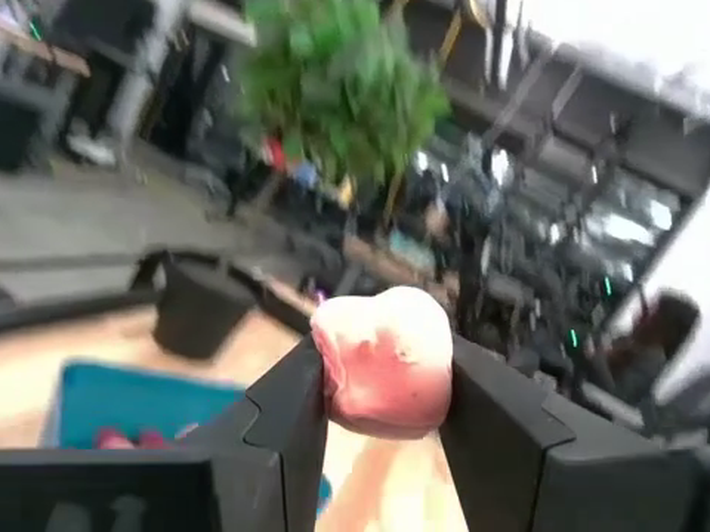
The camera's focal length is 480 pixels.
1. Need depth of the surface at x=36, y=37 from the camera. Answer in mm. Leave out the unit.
3130
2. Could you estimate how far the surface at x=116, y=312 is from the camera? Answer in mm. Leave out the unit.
556
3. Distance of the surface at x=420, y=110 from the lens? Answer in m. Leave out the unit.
0.490
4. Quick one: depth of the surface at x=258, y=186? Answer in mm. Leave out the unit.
5154
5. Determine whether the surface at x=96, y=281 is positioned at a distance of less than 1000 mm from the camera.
No
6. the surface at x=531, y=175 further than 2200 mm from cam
Yes
